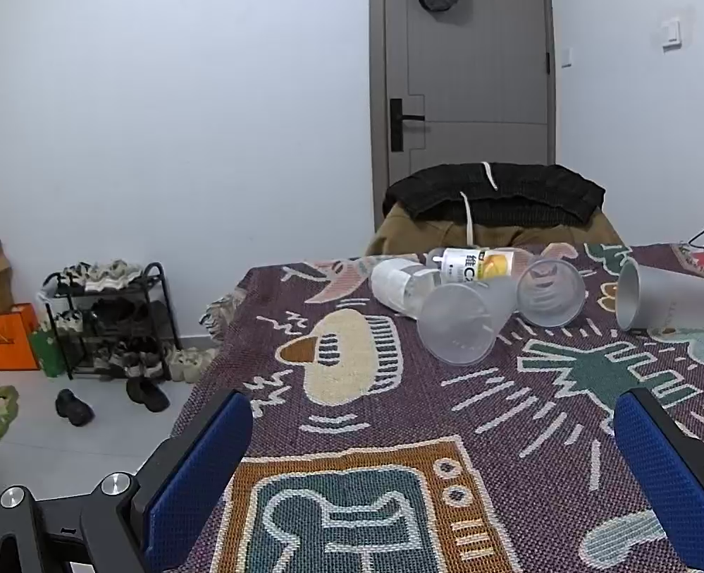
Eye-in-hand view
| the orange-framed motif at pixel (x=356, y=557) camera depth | 22.9 centimetres |
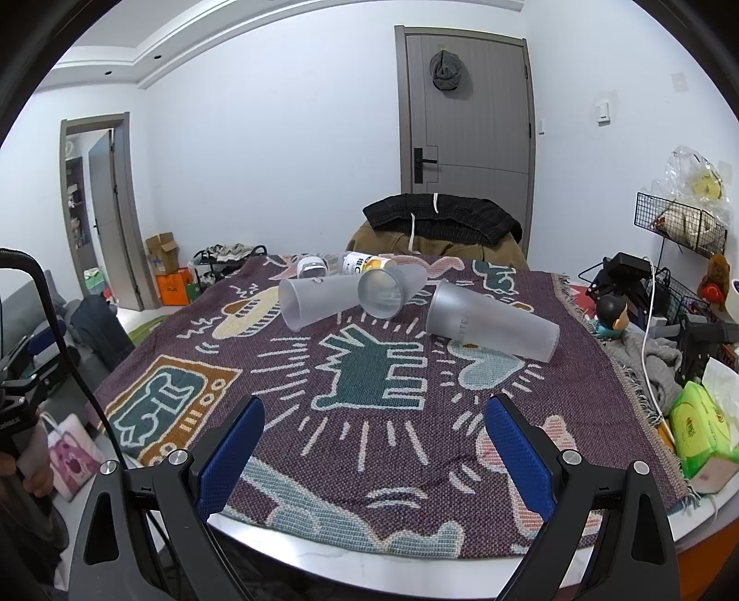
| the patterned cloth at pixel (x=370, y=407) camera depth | 30.6 centimetres |
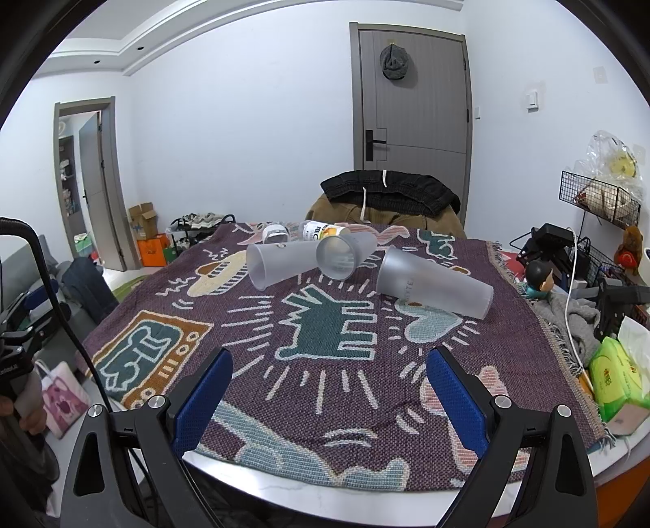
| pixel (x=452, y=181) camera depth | 162.4 centimetres |
